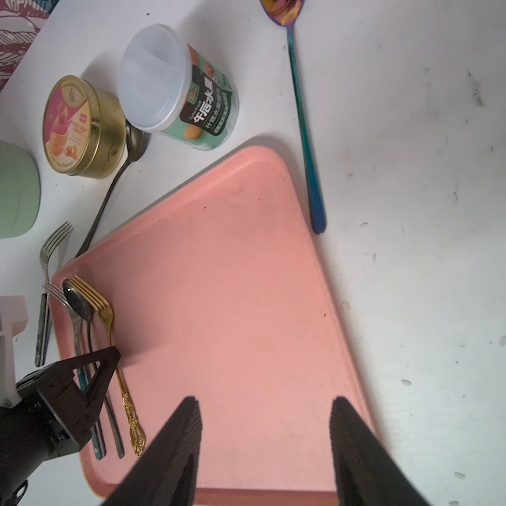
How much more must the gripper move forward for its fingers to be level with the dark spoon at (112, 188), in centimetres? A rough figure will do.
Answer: 26 centimetres
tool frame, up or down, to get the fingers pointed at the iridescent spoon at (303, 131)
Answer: up
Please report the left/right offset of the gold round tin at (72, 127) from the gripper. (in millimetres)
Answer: left by 211 millimetres
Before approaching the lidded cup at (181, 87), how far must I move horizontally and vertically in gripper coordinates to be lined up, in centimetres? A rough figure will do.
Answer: left by 6 centimetres, then up by 9 centimetres
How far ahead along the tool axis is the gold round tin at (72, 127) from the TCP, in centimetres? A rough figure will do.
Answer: 27 centimetres
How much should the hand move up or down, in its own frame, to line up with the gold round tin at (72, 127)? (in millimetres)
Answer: up by 62 millimetres
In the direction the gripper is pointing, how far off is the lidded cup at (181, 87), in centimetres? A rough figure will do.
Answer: 16 centimetres
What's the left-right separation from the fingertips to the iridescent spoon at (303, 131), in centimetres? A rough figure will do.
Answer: right by 3 centimetres
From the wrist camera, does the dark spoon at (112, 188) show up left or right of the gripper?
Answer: left
